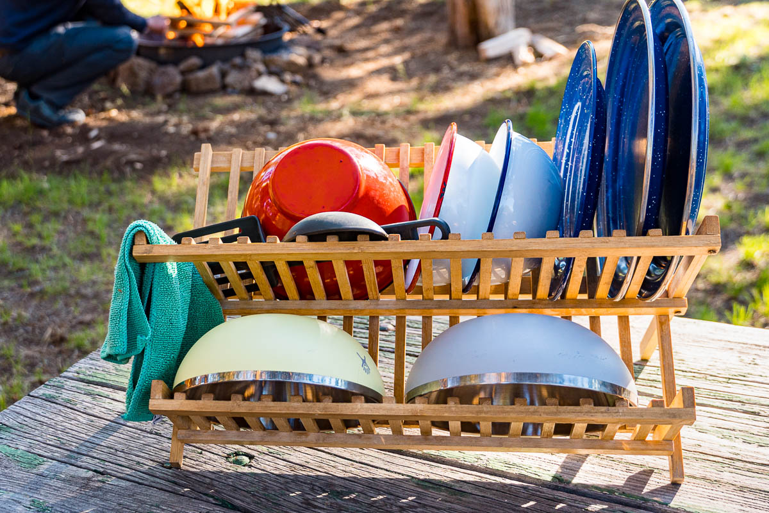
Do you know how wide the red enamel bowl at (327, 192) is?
About 5.9 inches
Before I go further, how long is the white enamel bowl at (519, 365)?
About 6.5 inches
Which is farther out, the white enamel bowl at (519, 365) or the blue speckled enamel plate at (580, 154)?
The blue speckled enamel plate
